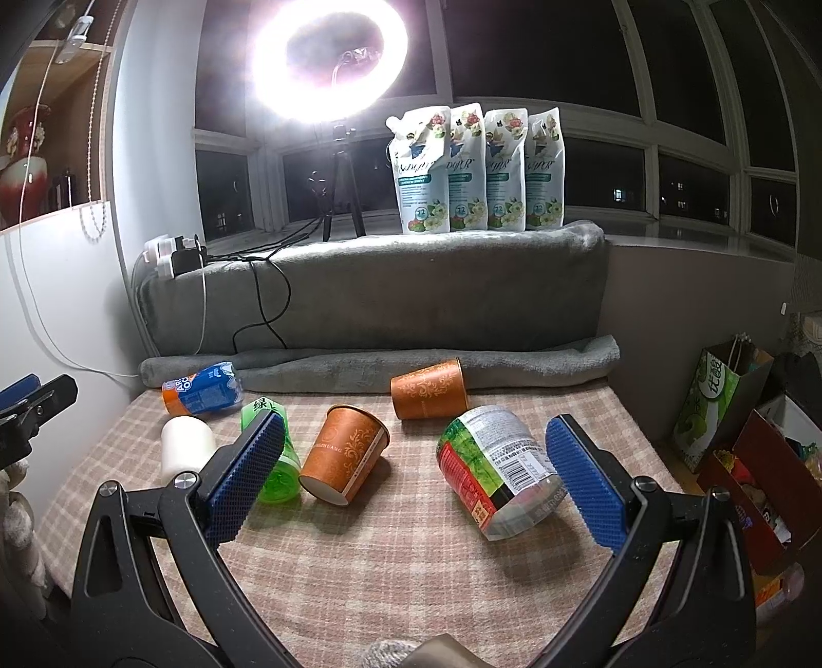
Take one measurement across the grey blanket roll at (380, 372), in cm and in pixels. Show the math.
Actual span ≈ 5.9 cm
Opposite edges: (379, 350), (381, 394)
Span in pixels = √((381 − 379)² + (394 − 350)²) = 44 px
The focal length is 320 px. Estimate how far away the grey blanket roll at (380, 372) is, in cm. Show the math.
Depth = focal length × actual span / span in pixels = 320 × 5.9 / 44 = 42.9 cm
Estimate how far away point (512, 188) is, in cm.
46.3
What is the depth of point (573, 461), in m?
0.085
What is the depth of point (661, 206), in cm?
98.3
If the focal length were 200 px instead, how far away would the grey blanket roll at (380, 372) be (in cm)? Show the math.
Depth = focal length × actual span / span in pixels = 200 × 5.9 / 44 = 26.8 cm
